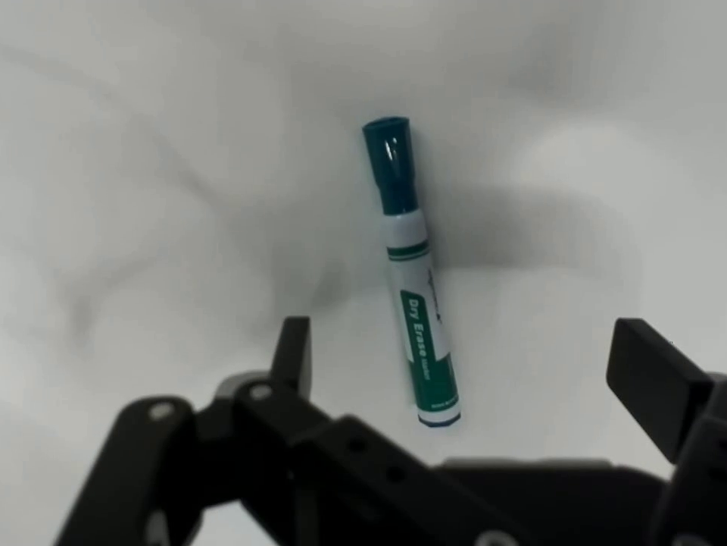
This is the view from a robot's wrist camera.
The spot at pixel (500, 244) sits 24 cm from the camera.
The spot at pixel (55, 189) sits 24 cm from the camera.
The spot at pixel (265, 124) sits 22 cm from the camera.
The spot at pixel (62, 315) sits 26 cm from the camera.
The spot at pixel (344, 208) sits 23 cm from the camera.
